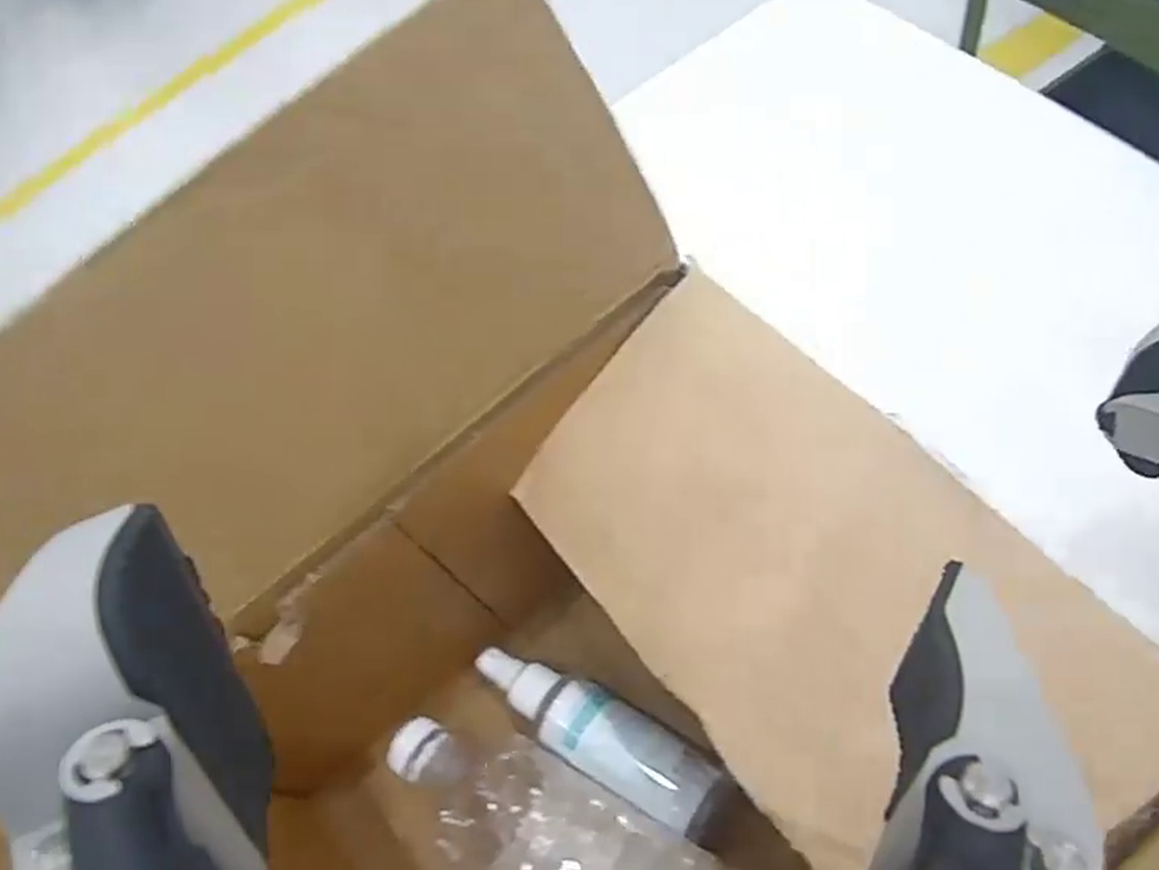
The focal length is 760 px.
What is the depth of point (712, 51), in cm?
56.8
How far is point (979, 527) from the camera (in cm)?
23.5
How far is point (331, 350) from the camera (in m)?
0.258
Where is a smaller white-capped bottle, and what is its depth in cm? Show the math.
Location: (611, 741)
Edges: (479, 656), (719, 812)
Size in the image = √((719 − 479)² + (812 − 656)²) = 286 px
True size ≈ 14.0 cm
Depth = focal length × true size / size in the image = 760 × 14.0 / 286 = 37.2 cm
